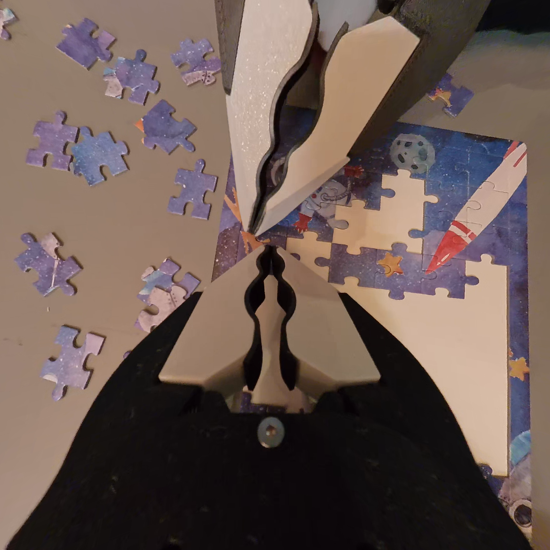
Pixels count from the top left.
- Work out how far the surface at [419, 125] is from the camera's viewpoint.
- Around 17.1 centimetres.
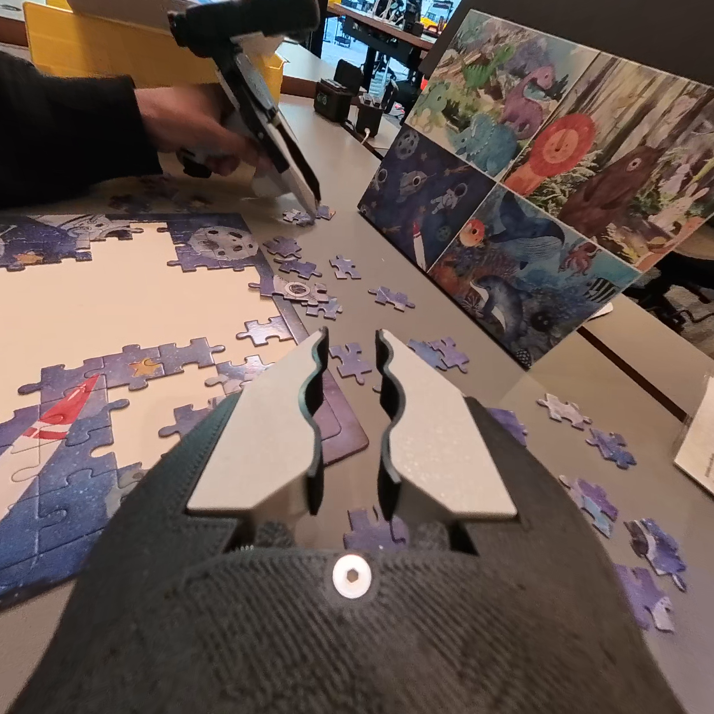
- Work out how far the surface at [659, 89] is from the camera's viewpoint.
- Around 23.9 centimetres.
